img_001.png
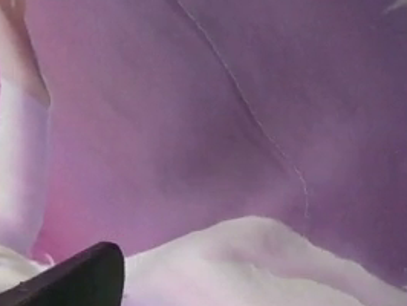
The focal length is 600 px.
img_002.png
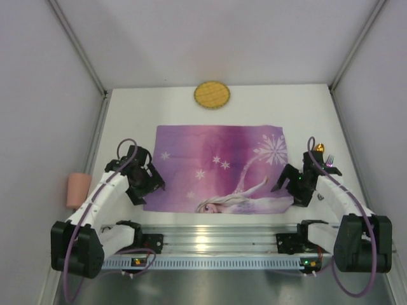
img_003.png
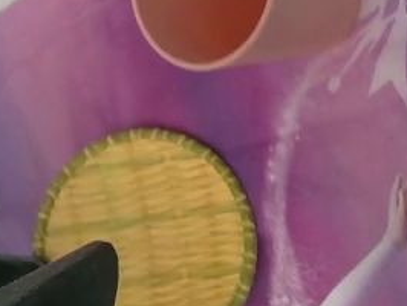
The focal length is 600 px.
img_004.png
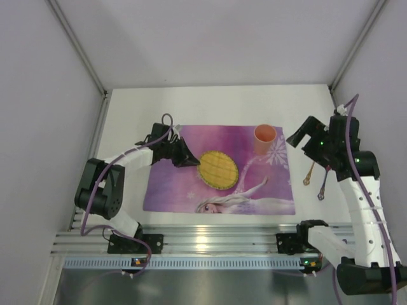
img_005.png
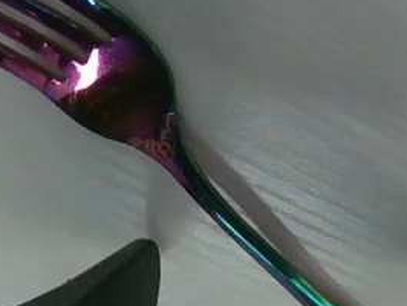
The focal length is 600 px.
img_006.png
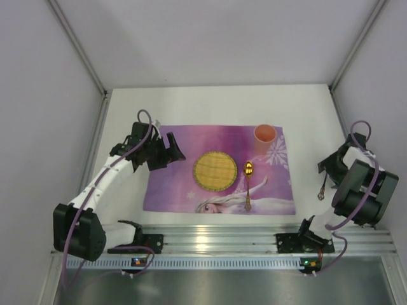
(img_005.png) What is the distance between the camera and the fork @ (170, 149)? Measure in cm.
13.4 centimeters.
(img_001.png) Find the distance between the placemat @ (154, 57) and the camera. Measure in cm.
13.9 centimeters.
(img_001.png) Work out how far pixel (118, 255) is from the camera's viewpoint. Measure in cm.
15.2 centimeters.
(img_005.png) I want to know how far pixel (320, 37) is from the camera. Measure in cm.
11.9 centimeters.
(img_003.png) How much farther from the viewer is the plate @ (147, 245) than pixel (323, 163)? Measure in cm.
9.9 centimeters.
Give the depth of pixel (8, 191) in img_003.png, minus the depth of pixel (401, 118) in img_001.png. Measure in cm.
48.4 centimeters.
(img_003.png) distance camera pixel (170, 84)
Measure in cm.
46.6 centimeters.
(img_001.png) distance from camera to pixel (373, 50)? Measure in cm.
11.1 centimeters.
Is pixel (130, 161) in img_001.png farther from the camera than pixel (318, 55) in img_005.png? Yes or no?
Yes.
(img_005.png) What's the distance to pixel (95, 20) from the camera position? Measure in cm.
12.3 centimeters.
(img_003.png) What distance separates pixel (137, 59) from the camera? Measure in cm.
48.3 centimeters.
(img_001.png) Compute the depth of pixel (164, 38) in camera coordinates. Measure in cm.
13.4 centimeters.
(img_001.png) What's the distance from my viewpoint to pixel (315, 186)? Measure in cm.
14.3 centimeters.
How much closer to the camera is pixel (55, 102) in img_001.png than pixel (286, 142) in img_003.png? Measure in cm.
24.3 centimeters.
